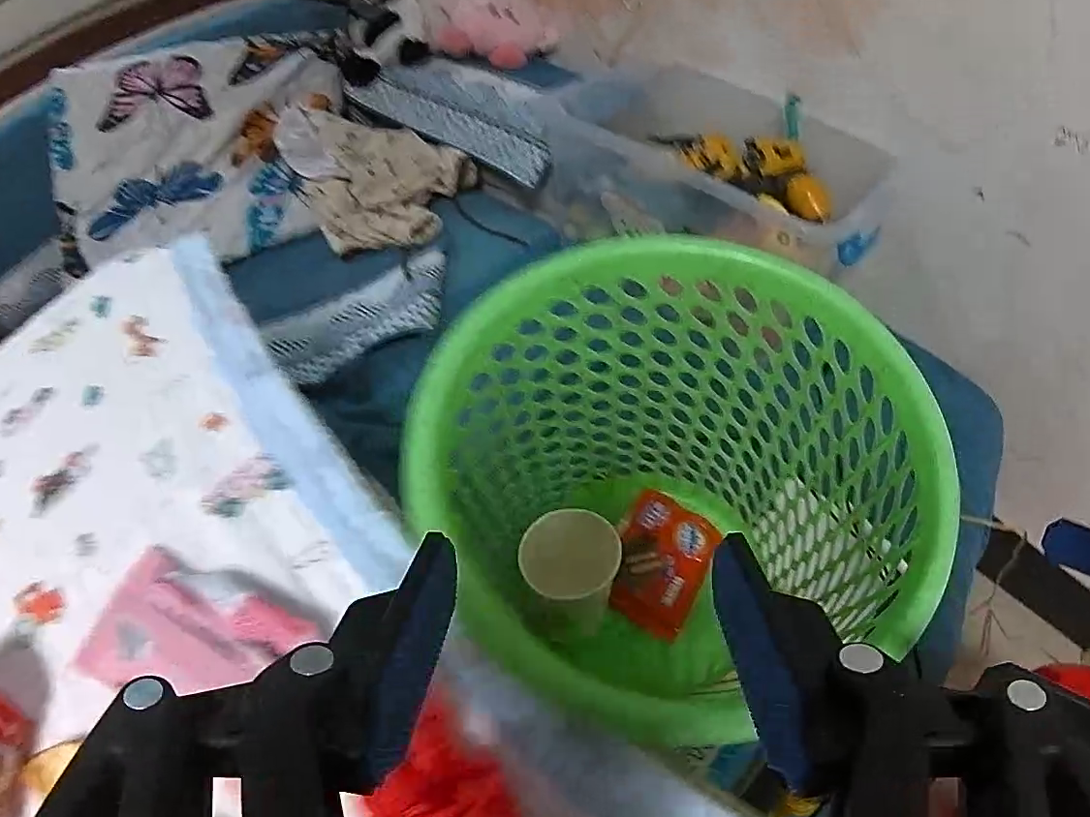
Quick check: is the white paper cup less than 2.7cm wide? No.
To place the white paper cup at the green basket @ (x=707, y=373), would a person move it down or up in the picture? Up.
With respect to the image's vertical axis, is the green basket @ (x=707, y=373) displaced down or up from the red packet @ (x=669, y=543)? Up.
